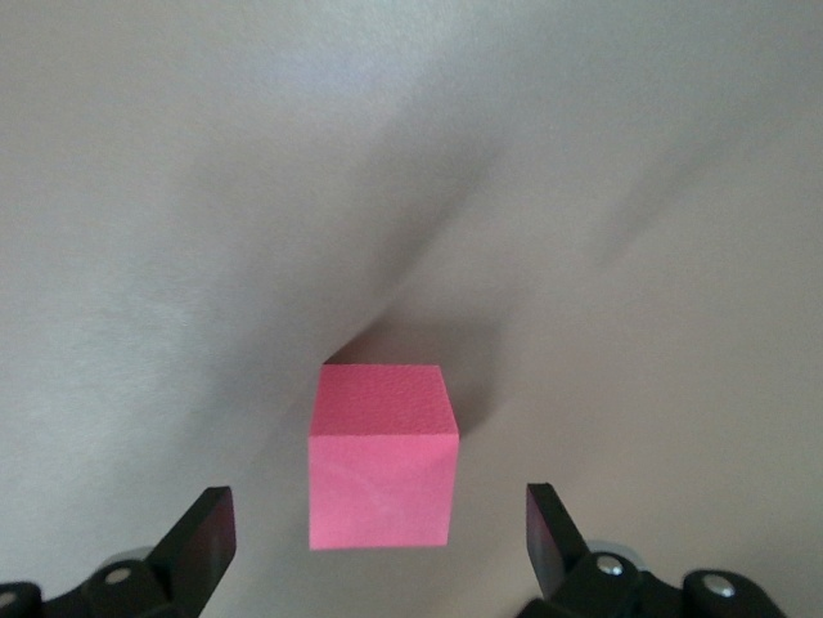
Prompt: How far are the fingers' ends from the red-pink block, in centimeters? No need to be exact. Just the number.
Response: 3

